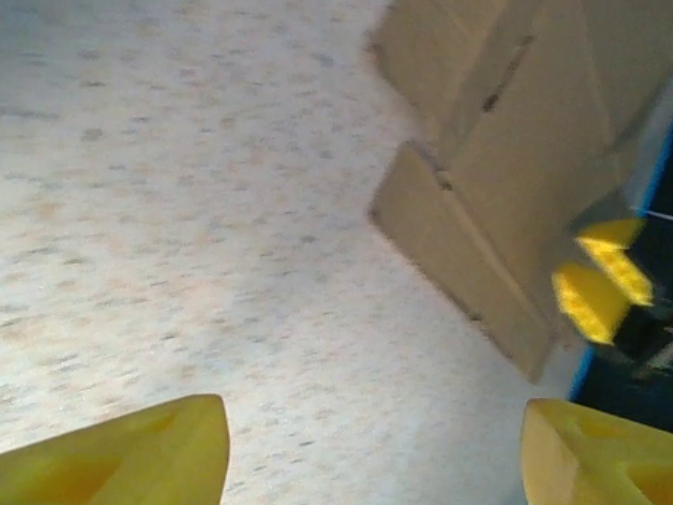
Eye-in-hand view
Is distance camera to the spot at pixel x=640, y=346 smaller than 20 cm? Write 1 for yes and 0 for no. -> 0
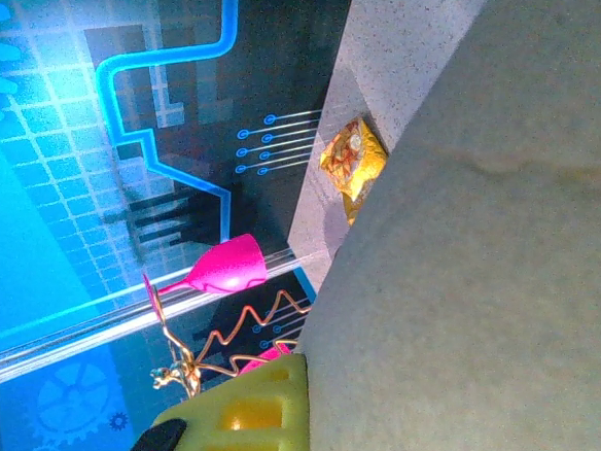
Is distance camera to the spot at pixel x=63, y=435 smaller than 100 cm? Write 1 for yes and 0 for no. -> 1
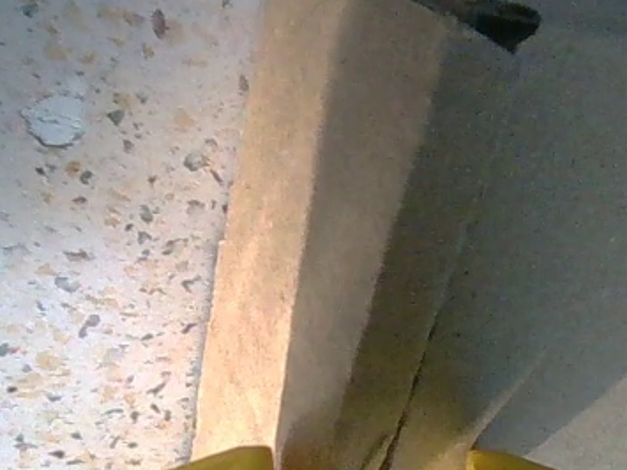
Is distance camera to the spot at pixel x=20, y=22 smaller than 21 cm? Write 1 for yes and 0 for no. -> 1
